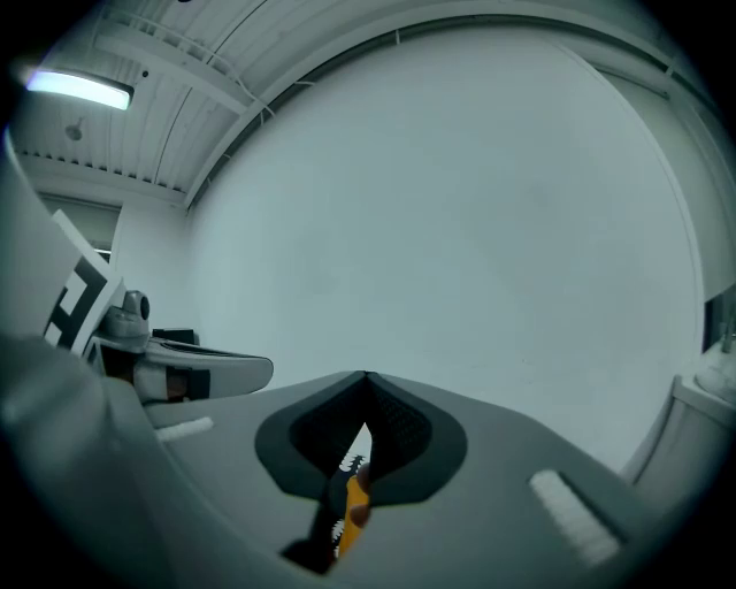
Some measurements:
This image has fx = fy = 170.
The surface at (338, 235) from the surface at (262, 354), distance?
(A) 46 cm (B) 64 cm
(B)
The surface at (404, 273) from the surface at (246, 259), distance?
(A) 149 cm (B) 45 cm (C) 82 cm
(C)
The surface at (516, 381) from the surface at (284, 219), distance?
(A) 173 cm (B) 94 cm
(B)
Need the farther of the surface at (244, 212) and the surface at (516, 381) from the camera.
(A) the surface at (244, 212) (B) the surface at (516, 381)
(A)
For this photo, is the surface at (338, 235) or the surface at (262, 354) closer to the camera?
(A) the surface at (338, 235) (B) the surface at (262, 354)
(A)
